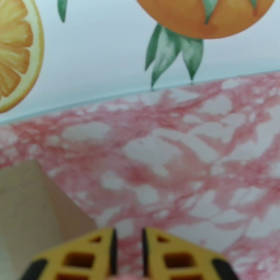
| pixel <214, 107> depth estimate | 0.369 m |
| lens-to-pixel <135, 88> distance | 0.429 m |
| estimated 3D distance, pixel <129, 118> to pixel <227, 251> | 0.260 m |
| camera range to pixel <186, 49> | 0.368 m |
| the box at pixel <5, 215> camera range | 0.129 m |
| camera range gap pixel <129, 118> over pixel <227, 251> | 0.140 m |
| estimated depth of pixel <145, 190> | 0.306 m |
